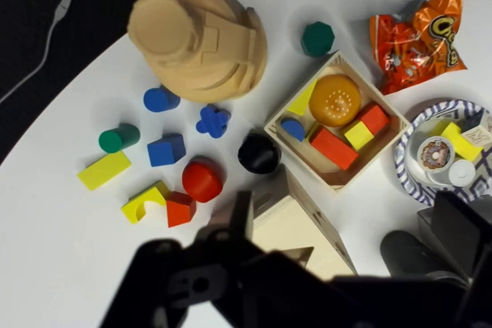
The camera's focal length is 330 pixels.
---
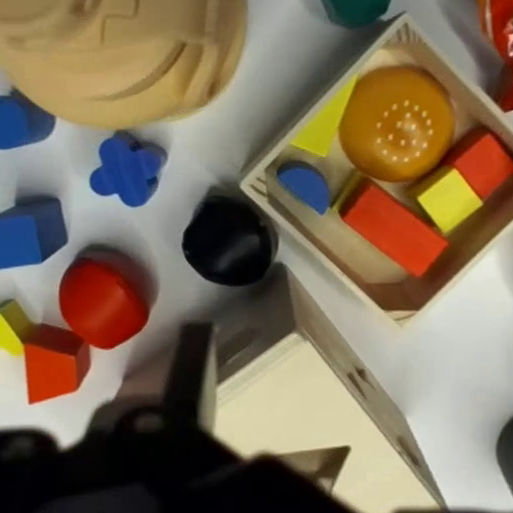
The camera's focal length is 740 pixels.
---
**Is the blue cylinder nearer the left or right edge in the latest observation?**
Left.

